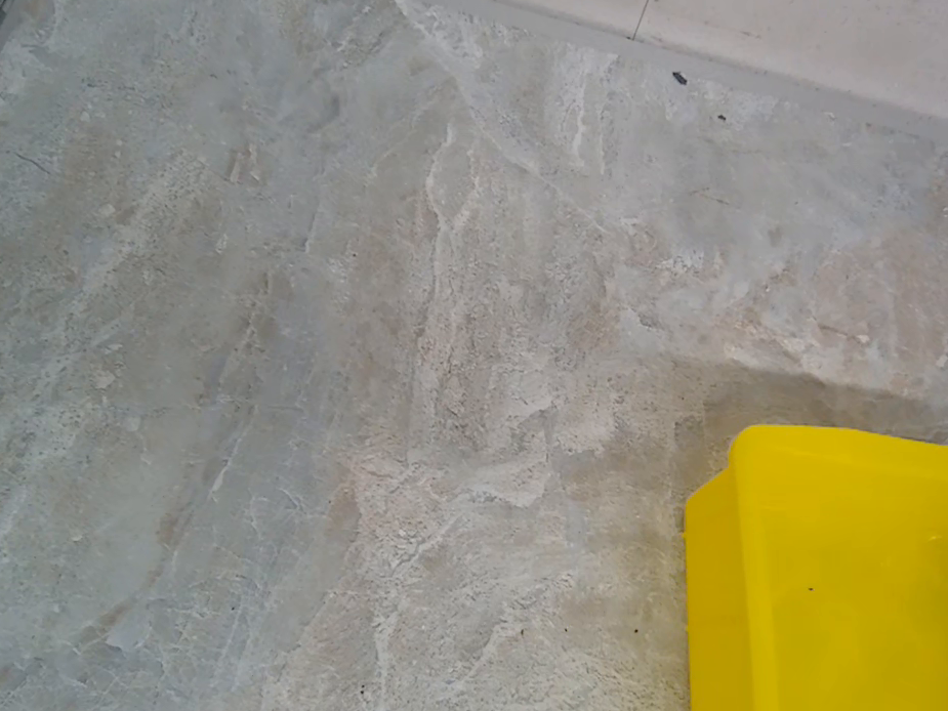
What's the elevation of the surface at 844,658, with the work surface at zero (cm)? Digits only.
0.0
